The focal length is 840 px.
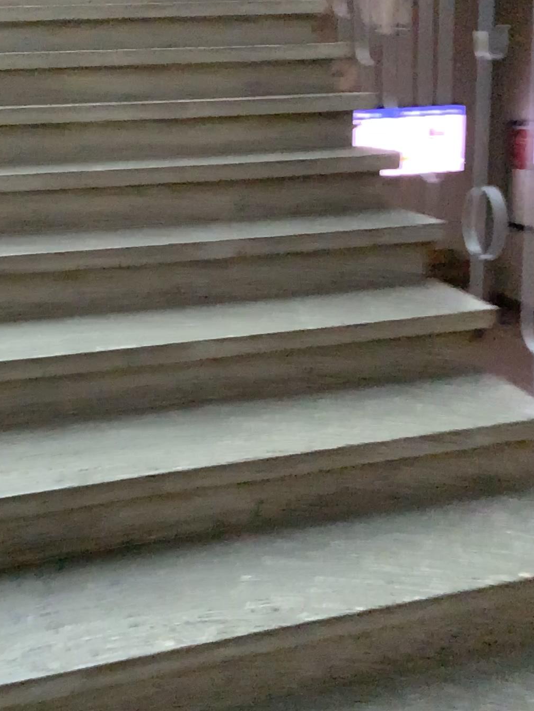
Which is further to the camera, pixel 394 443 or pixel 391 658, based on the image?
pixel 394 443

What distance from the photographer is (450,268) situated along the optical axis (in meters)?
2.22

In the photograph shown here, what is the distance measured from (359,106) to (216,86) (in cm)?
54

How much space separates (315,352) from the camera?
1924mm

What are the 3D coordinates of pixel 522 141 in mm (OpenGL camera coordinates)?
(535, 449, -1760)

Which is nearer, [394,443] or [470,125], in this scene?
[394,443]

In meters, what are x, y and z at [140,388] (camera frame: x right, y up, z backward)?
(-0.28, -0.07, -1.84)

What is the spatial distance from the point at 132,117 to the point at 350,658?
180 cm

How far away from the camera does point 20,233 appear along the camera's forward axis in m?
2.22

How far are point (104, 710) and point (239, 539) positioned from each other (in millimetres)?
404

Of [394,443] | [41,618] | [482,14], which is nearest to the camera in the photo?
[41,618]

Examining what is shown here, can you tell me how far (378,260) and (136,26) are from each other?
4.71ft

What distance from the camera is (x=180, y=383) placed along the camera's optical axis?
186cm

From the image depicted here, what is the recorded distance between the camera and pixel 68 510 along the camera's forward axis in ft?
5.11

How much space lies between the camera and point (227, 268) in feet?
6.97

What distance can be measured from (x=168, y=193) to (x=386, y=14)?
772 millimetres

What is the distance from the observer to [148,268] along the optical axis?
6.84ft

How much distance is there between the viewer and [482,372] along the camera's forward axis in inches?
79.2

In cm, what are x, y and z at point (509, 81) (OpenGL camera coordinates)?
(51, 57, -175)

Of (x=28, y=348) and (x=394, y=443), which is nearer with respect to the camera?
(x=394, y=443)

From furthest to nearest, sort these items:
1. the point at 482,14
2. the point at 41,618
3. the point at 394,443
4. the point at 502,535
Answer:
the point at 482,14, the point at 394,443, the point at 502,535, the point at 41,618

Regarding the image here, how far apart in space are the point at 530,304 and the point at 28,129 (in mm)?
1544

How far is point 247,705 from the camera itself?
4.62 ft
